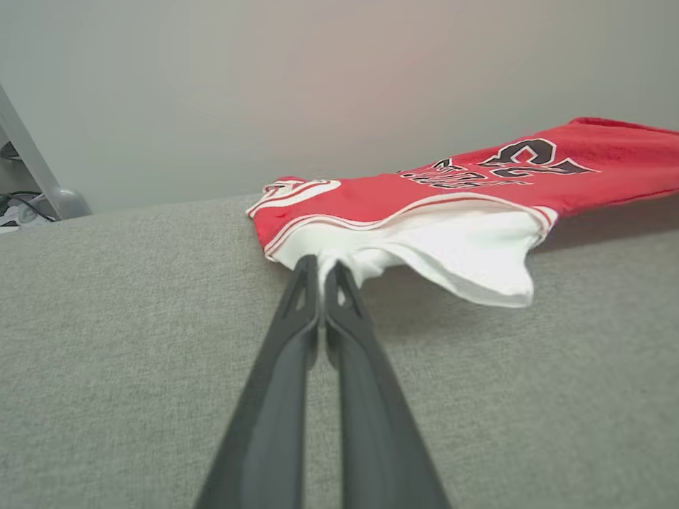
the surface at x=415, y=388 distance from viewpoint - 166 mm
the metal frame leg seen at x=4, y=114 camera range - 376 mm
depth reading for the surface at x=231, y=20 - 366 mm
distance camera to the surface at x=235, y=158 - 487 mm
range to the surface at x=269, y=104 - 444 mm
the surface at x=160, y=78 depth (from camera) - 391 mm
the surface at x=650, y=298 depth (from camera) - 211 mm
